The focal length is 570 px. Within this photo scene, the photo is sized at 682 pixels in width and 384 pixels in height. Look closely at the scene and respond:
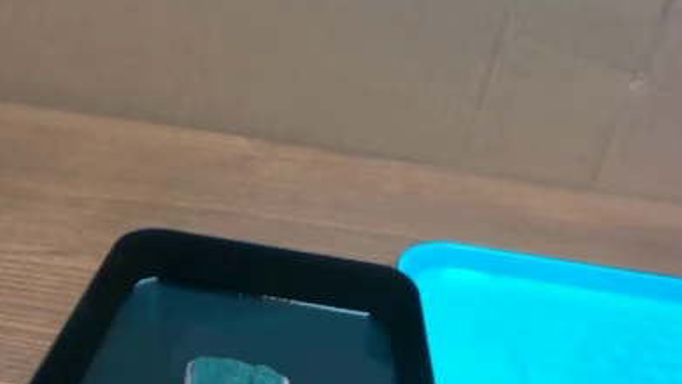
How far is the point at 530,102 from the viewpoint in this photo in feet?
2.029

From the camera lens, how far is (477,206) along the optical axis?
22.38 inches

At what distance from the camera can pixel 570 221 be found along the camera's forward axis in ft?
1.879

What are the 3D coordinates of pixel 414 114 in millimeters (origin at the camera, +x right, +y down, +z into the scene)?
(76, -82, 624)

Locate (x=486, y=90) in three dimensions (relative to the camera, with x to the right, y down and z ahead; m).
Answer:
(0.148, -0.104, 0.613)

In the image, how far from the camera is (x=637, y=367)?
388 millimetres

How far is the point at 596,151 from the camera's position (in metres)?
0.643

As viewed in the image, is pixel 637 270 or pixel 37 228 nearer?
pixel 37 228

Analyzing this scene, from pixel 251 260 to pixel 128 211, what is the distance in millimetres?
143

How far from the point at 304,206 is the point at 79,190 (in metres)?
0.193

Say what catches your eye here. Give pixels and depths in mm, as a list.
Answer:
- cardboard wall (244,6): 573 mm

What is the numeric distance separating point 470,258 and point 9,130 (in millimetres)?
449

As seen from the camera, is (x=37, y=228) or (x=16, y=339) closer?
(x=16, y=339)

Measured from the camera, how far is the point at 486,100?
0.617 m

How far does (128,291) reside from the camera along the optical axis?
34.8cm

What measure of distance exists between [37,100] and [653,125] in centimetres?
66.8

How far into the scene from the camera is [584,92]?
613 mm

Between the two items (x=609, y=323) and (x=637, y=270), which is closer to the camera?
(x=609, y=323)
